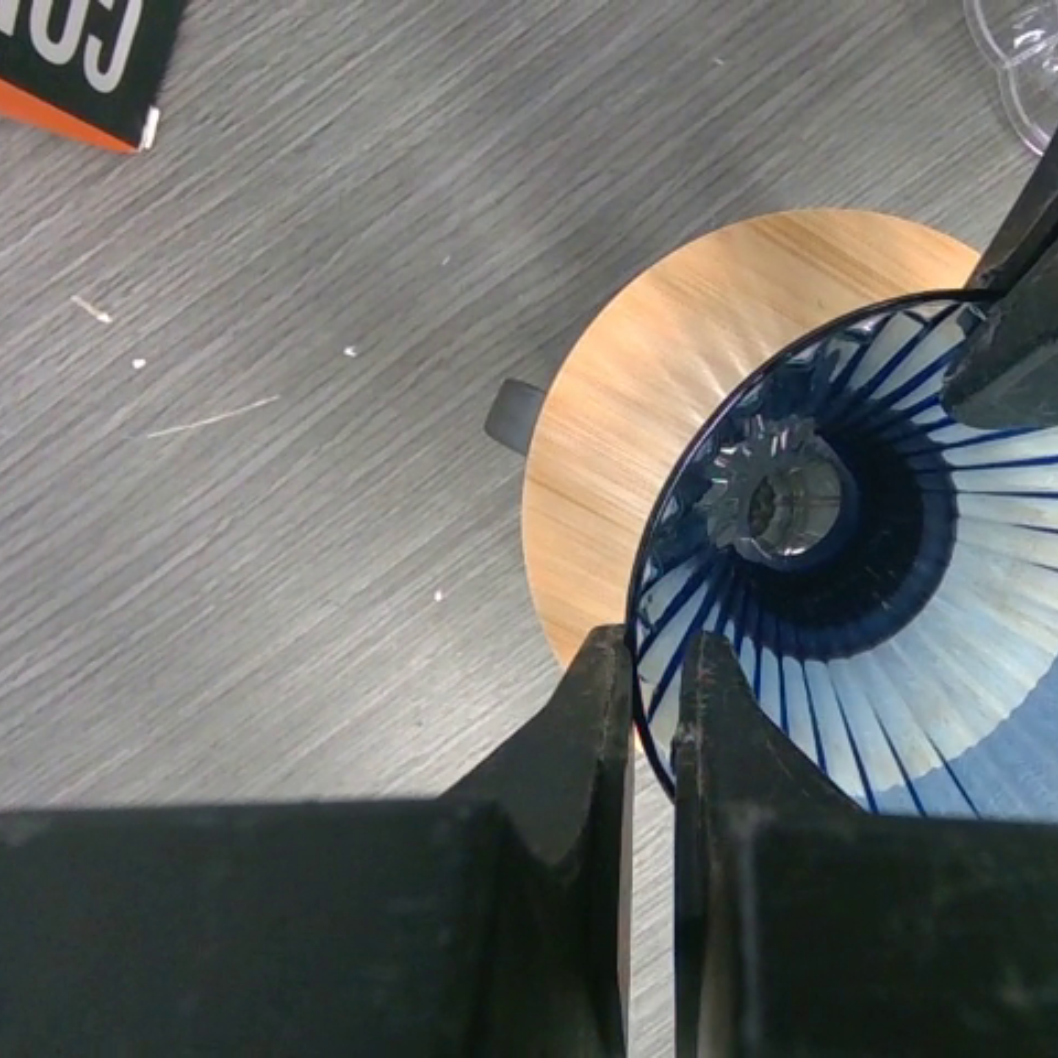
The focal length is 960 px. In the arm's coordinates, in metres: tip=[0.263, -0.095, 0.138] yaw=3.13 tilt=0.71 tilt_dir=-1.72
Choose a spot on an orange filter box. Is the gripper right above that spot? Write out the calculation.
Orange filter box: at (47, 60)
Going straight down, the gripper lands at: (632, 595)
Error right in the image: about -0.117 m
Error up in the image: about 0.106 m
Image right, in the arm's axes = (cos(yaw), sin(yaw)) = (cos(3.13), sin(3.13)) = (-1.000, 0.012)
Image up, in the arm's axes = (-sin(yaw), cos(yaw)) = (-0.012, -1.000)
Move = error right * image right + error up * image up = -0.117 * (-1.000, 0.012) + 0.106 * (-0.012, -1.000) = (0.116, -0.107) m
Target = tip + move = (0.263, -0.095) + (0.116, -0.107) = (0.379, -0.202) m
Length of the move = sqrt(0.116^2 + (-0.107)^2) = 0.158 m
Lined up (within 0.02 m)? 0.158 >= 0.02, so no
